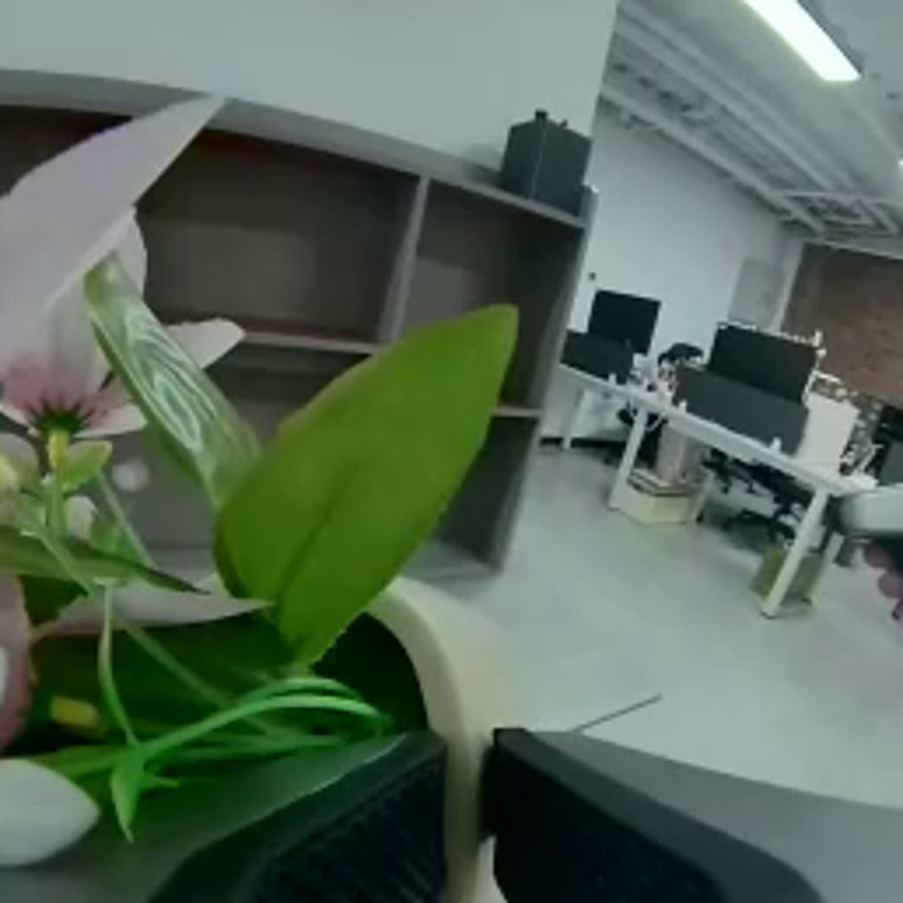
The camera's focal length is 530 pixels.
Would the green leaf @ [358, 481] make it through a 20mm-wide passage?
No
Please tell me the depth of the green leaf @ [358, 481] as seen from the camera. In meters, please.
0.102
